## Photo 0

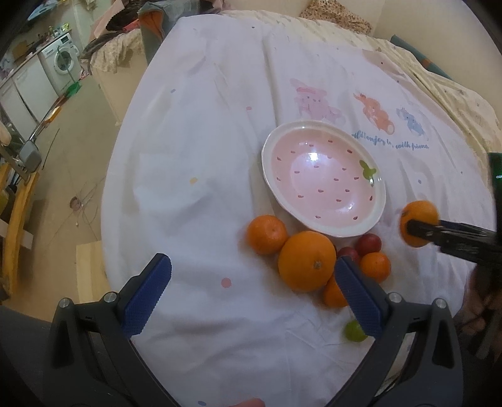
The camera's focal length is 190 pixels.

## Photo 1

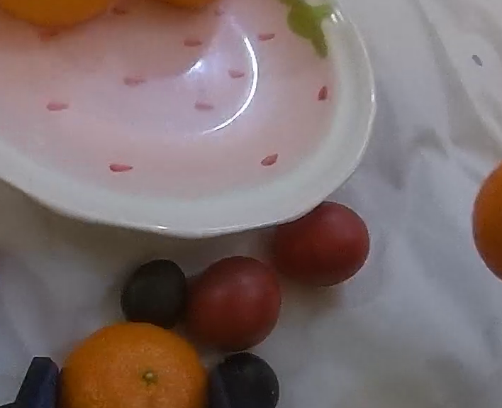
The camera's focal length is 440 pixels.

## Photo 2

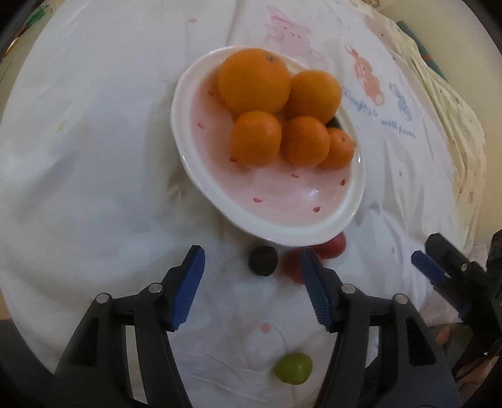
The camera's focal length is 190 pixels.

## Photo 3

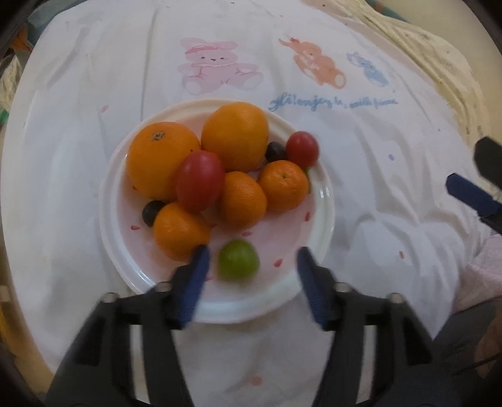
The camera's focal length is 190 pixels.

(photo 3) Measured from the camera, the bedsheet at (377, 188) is 8 inches away.
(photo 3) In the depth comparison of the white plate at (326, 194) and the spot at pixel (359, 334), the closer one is the spot at pixel (359, 334).
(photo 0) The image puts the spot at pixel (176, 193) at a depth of 8 inches.
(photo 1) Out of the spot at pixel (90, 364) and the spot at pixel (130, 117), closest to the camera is the spot at pixel (90, 364).
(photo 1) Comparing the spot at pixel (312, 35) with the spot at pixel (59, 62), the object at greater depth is the spot at pixel (312, 35).
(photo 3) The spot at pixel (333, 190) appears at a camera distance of 7 inches.
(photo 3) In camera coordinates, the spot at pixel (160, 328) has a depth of 2 inches.
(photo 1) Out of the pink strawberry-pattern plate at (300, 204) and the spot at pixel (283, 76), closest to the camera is the pink strawberry-pattern plate at (300, 204).
